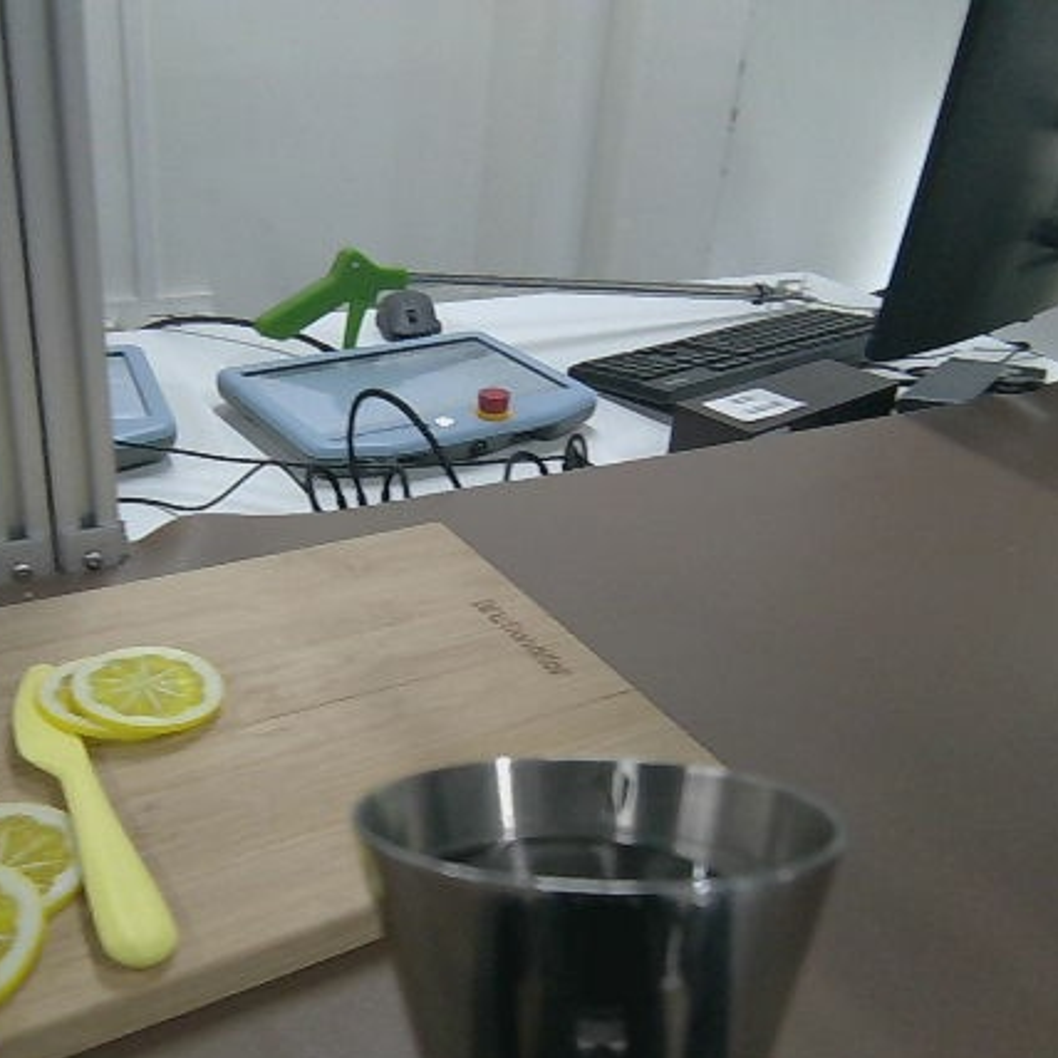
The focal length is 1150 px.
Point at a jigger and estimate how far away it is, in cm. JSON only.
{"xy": [595, 918], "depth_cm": 9.1}
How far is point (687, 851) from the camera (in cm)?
12.5
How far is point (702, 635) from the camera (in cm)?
56.3
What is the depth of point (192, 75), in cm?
232.9
